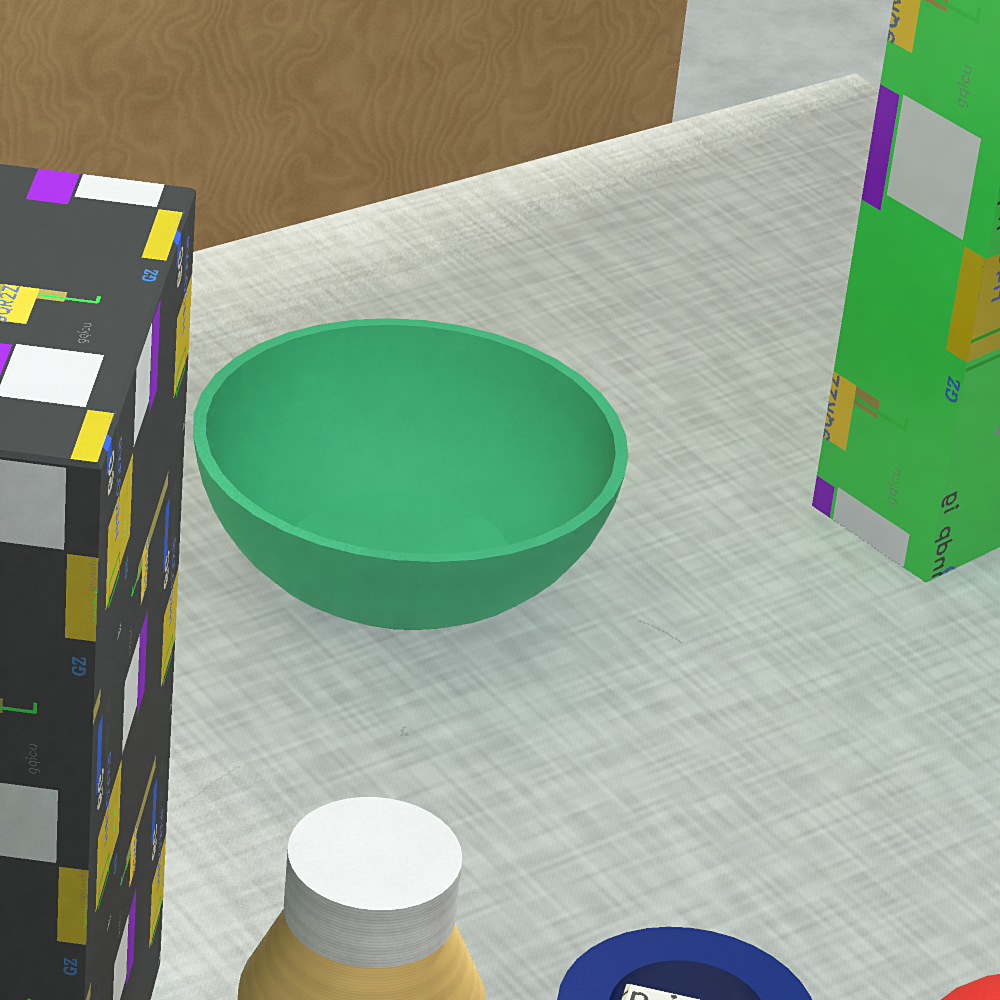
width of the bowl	3.9 in.
